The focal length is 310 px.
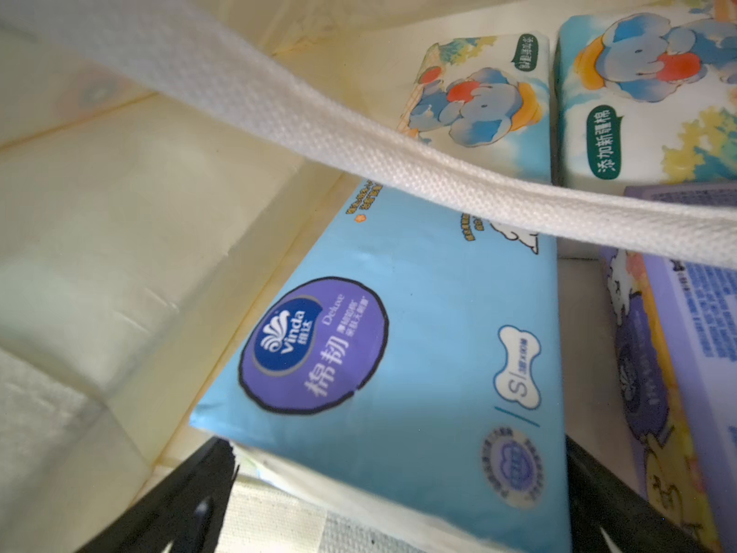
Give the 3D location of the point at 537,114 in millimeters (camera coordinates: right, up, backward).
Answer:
(86, 77, -153)

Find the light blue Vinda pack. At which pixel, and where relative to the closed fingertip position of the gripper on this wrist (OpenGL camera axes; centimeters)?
[410,345], offset (0.8, 3.1, 0.3)

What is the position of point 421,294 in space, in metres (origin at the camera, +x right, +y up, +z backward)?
(0.018, -0.005, -0.102)

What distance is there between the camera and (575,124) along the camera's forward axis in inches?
5.41

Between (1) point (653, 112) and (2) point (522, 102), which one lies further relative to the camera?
(2) point (522, 102)

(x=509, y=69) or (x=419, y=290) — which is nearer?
(x=419, y=290)

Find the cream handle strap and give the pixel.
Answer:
[361,149]

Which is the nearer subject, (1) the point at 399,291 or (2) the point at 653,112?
(1) the point at 399,291

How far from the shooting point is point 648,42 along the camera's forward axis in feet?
0.463

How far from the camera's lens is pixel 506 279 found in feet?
0.335

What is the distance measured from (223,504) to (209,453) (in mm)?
18

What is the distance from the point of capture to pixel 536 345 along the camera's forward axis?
8.9cm

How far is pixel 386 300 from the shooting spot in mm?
102

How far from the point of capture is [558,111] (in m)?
0.167

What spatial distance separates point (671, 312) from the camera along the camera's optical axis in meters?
0.091

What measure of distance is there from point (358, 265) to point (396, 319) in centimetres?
2.4

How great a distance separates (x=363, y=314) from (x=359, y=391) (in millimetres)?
22

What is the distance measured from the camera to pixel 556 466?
0.071m

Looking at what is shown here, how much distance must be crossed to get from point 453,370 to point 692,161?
0.390 feet
